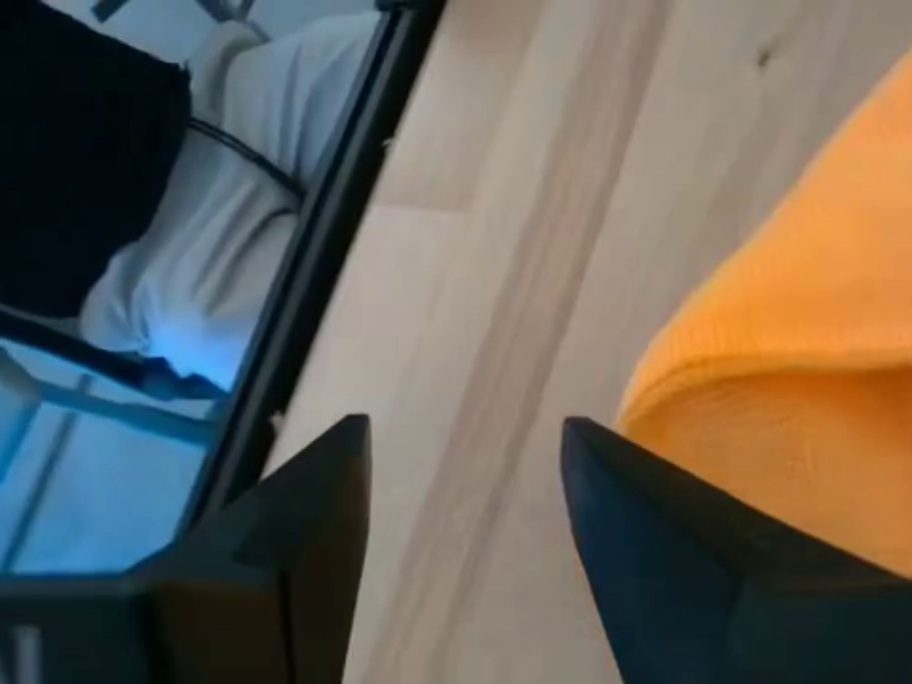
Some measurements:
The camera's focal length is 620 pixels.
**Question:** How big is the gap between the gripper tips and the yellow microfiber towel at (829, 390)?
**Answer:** 7.3 cm

